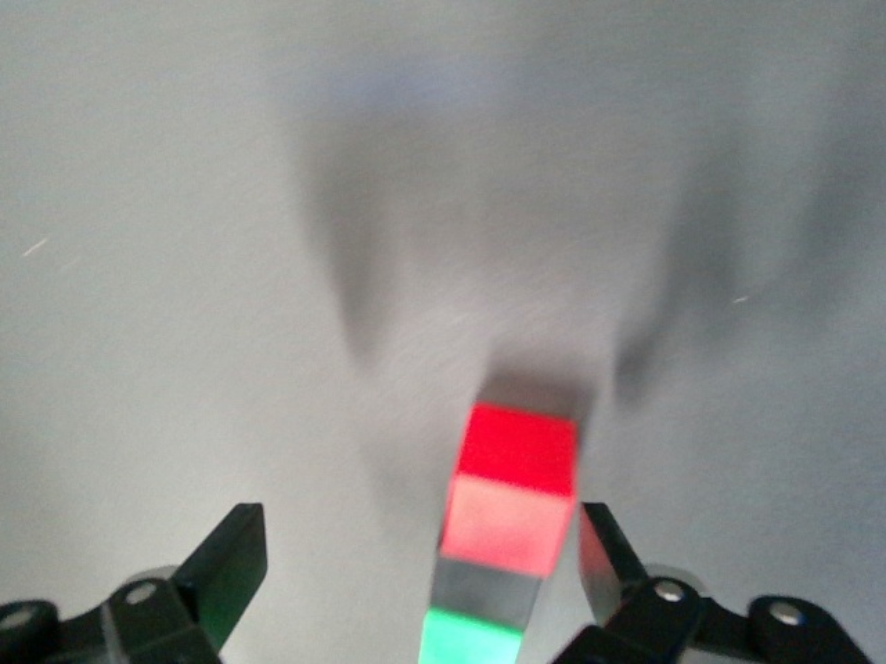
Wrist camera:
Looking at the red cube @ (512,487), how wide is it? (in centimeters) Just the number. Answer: 3.3
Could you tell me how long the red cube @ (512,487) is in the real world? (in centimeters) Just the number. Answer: 5.0
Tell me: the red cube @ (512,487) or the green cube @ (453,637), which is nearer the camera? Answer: red cube
